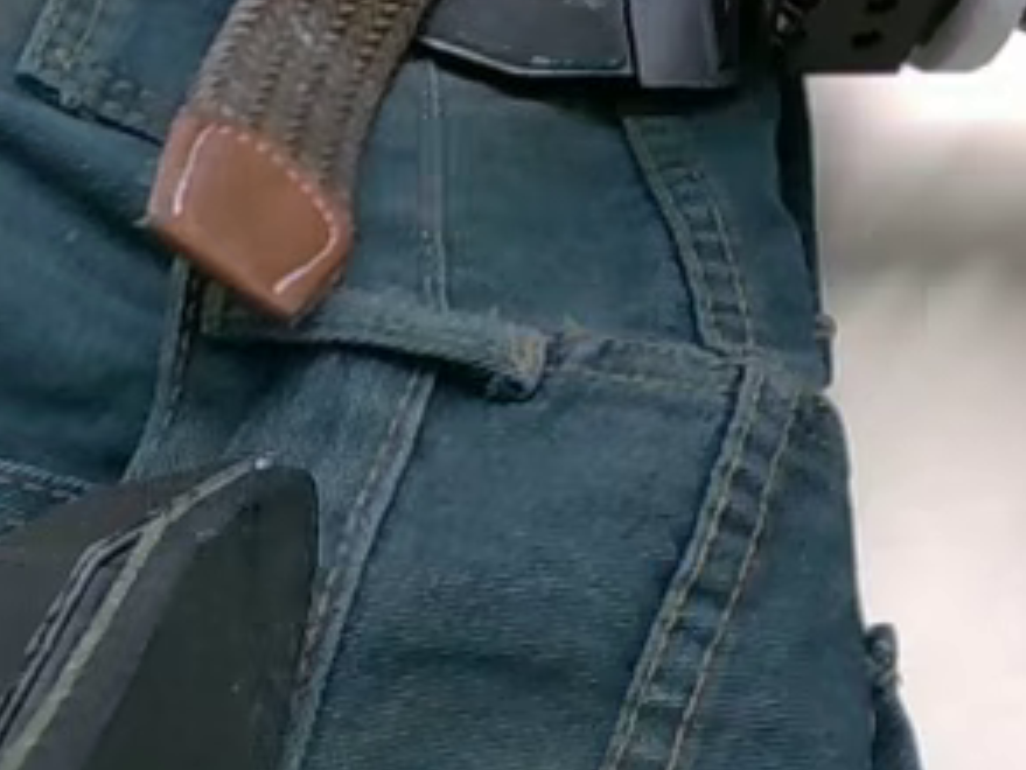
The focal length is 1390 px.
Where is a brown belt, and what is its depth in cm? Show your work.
Pixel: (271, 124)
Opposite edges: (229, 15), (390, 76)
Size in pixels = √((390 − 229)² + (76 − 15)²) = 172 px
Physical size ≈ 3.0 cm
Depth = focal length × physical size ÷ size in pixels = 1390 × 3.0 ÷ 172 = 24.2 cm
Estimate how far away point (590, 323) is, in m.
0.24
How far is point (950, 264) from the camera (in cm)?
31.9
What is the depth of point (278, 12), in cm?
24.3
